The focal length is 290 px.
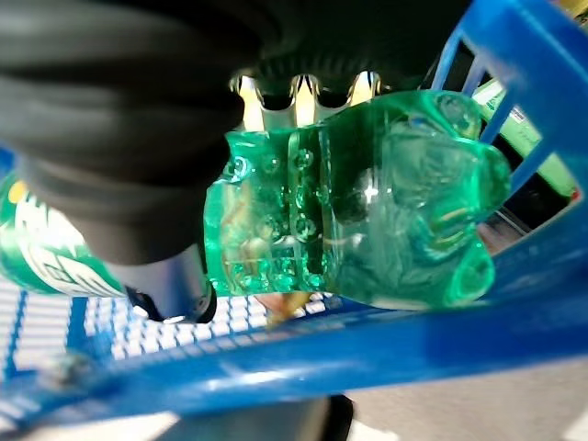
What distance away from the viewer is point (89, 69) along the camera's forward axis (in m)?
0.042

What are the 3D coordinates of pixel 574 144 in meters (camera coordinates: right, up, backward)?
(0.134, 0.041, -0.131)

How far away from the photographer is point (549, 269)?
0.115m

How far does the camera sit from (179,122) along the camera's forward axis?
0.164 ft

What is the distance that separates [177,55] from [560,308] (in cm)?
14.0

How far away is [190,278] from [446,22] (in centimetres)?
9.0

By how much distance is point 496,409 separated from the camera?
46.1 cm

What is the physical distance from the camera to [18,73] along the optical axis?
0.132 feet

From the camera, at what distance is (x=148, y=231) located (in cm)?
6.5

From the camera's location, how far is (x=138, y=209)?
0.193 feet

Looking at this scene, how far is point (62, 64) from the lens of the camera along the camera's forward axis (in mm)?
41

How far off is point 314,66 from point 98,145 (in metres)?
0.052

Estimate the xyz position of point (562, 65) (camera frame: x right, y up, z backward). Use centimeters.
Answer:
(12.5, 7.4, -12.5)

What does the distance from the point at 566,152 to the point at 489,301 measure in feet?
0.283

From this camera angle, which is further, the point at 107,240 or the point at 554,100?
the point at 554,100

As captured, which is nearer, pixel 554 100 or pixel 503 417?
pixel 554 100

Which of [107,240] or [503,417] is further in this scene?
[503,417]

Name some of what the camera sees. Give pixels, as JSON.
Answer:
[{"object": "green bottle", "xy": [368, 211]}]
